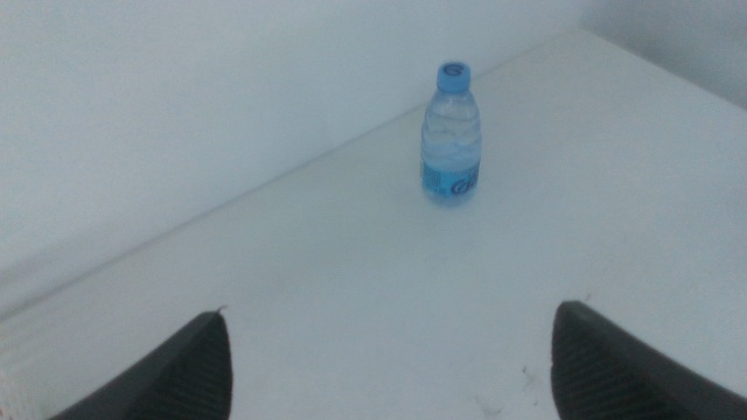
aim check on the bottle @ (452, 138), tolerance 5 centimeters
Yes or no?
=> No.
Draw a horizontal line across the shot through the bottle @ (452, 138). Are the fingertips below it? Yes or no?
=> Yes.
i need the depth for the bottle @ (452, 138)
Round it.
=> 53 centimeters from the camera.
